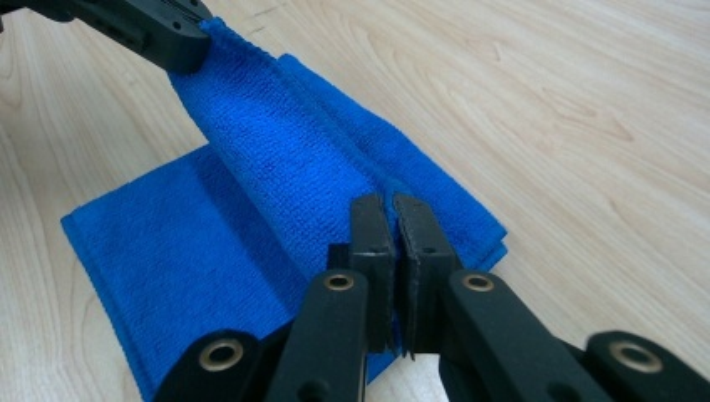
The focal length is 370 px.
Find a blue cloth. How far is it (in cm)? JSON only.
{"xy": [200, 243], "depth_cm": 18.1}
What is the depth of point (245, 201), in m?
0.19
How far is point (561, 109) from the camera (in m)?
0.23
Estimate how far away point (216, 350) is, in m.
0.06
